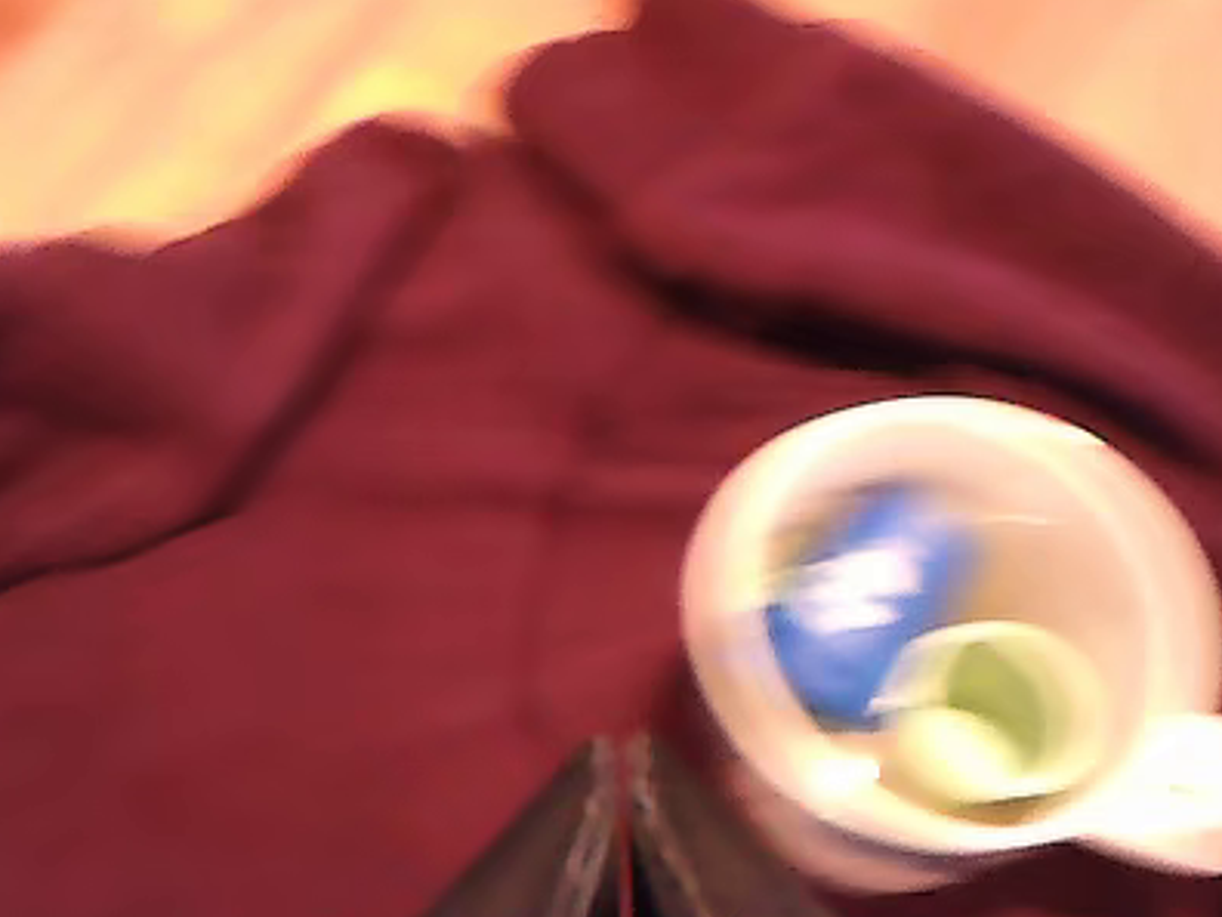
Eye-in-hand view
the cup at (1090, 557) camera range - 0.25 m
